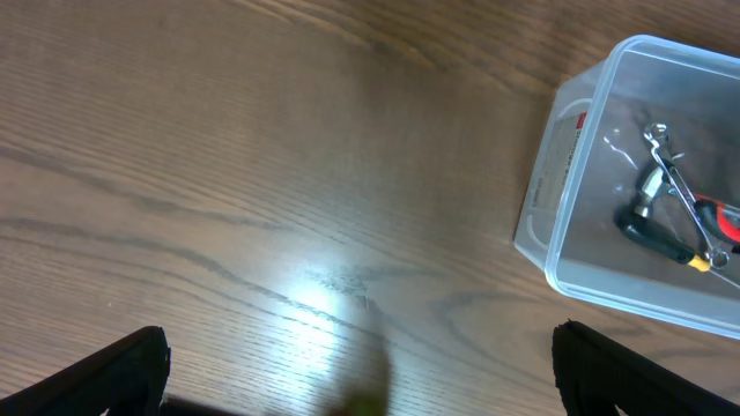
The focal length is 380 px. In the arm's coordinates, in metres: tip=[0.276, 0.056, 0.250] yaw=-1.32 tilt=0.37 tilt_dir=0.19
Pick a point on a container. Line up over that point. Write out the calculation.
Container: pixel (664, 81)
Spot straight below the gripper: (364, 220)
Error right in the picture ≈ 0.237 m
Error up in the picture ≈ 0.121 m
Picture right, in the arm's axes = (cos(yaw), sin(yaw)) = (cos(-1.32), sin(-1.32)) = (0.248, -0.969)
Picture up, in the arm's axes = (-sin(yaw), cos(yaw)) = (0.969, 0.248)
Move = error right · picture right + error up · picture up = 0.237 · (0.248, -0.969) + 0.121 · (0.969, 0.248) = (0.176, -0.200) m
Target = tip + move = (0.276, 0.056) + (0.176, -0.200) = (0.452, -0.144) m
Length of the move = √(0.176² + (-0.200)²) = 0.266 m
Lined up already (within 0.02 m)? 0.266 ≥ 0.02, so no
